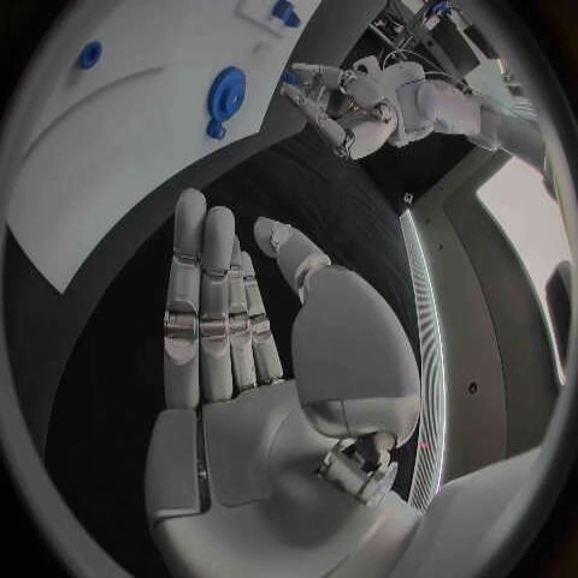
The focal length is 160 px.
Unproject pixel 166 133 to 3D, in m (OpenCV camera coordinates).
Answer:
(-0.124, -0.132, 0.114)

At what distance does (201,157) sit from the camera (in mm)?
193

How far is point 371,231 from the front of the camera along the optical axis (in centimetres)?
142.7

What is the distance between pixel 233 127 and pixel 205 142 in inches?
2.66

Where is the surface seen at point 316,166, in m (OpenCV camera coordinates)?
(0.304, -0.908, 1.328)

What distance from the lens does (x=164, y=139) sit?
116 mm

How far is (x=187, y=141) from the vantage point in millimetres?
149

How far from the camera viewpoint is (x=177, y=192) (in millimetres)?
204

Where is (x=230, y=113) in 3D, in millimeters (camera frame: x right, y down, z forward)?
(-70, -186, 160)

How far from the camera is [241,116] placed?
21.1 cm

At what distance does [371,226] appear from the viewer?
4.827 ft

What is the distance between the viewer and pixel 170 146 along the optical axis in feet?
0.427

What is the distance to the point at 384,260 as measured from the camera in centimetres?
138.4
